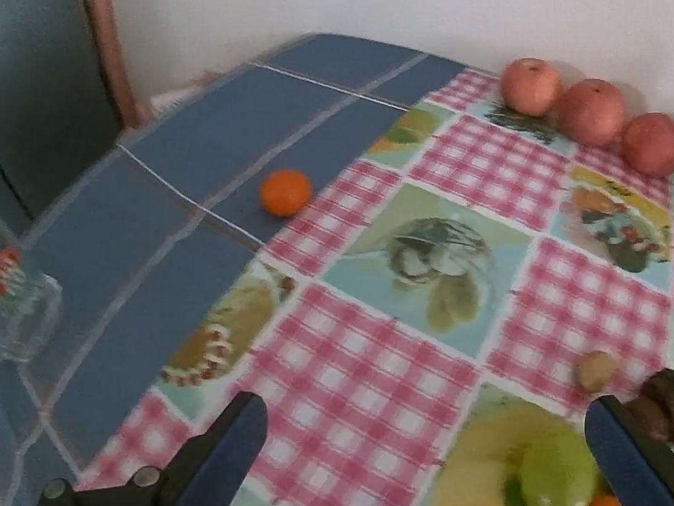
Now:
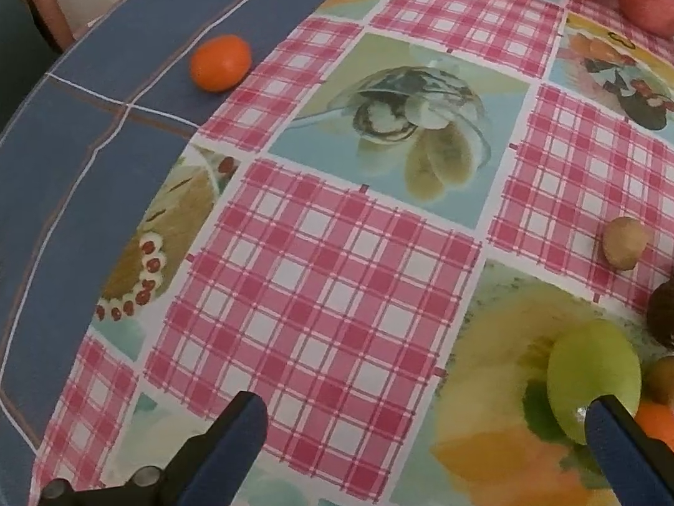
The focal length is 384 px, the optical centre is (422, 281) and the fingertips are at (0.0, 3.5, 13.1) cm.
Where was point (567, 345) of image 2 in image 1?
[539, 447]
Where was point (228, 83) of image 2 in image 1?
[290, 211]
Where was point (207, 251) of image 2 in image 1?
[266, 349]
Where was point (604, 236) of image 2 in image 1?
[580, 366]
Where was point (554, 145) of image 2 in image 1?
[546, 291]
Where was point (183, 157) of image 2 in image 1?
[251, 268]
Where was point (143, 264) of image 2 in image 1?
[209, 348]
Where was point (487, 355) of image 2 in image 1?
[477, 453]
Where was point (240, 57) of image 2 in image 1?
[302, 191]
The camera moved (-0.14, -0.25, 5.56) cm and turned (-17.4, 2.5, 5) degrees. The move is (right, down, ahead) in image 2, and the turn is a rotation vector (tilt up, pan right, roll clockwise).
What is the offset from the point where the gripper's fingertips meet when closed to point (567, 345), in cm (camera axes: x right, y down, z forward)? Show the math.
Match in image 1: (539, 447)
Lens distortion: too large to triangulate
Depth ≈ 13.9 cm
Right of the camera ≈ 5.6 cm
Down from the camera ≈ 2.5 cm
Offset = (right, down, depth) - fingertips = (5.6, 2.5, 13.9) - (0.0, 3.5, 13.1) = (5.6, -1.0, 0.8) cm
Is that point where the fingertips would close? no
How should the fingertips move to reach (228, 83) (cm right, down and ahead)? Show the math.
Match in image 1: (290, 211)
Lens distortion: too large to triangulate
Depth ≈ 18.7 cm
Right of the camera ≈ -11.7 cm
Down from the camera ≈ -11.9 cm
Offset = (right, down, depth) - fingertips = (-11.7, -11.9, 18.7) - (0.0, 3.5, 13.1) = (-11.7, -15.4, 5.6) cm
Is that point where the fingertips would close? no
